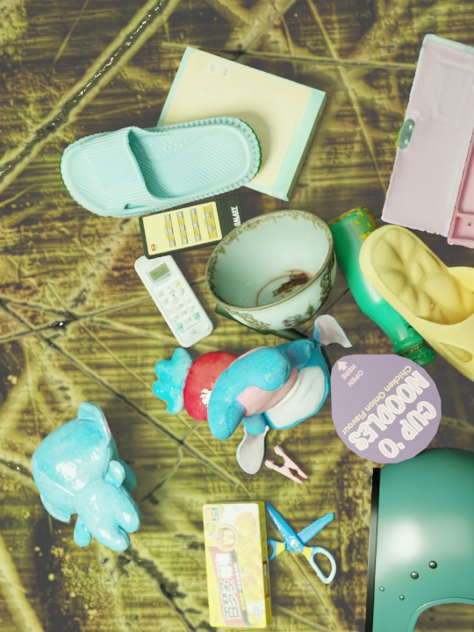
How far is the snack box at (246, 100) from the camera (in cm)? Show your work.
Edges: (168, 93), (308, 146)
Physical span ≈ 19.3 cm
Span in pixels = √((308 − 168)² + (146 − 93)²) = 150 px
Focal length ≈ 810 px
Distance from the camera = focal length × physical span ÷ span in pixels = 810 × 19.3 ÷ 150 = 104.2 cm
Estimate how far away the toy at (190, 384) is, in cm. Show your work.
Edges: (155, 364), (231, 363)
Physical span ≈ 9.6 cm
Span in pixels = √((231 − 155)² + (364 − 363)²) = 76 px
Distance from the camera = focal length × physical span ÷ span in pixels = 810 × 9.6 ÷ 76 = 102.3 cm
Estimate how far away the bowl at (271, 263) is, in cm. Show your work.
Edges: (206, 273), (336, 273)
Physical span ≈ 15.8 cm
Span in pixels = 336 − 206 = 130 px
Distance from the camera = focal length × physical span ÷ span in pixels = 810 × 15.8 ÷ 130 = 98.4 cm
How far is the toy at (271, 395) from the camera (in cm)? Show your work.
Edges: (216, 438), (335, 319)
Physical span ≈ 19.9 cm
Span in pixels = √((335 − 216)² + (438 − 319)²) = 168 px
Distance from the camera = focal length × physical span ÷ span in pixels = 810 × 19.9 ÷ 168 = 95.9 cm
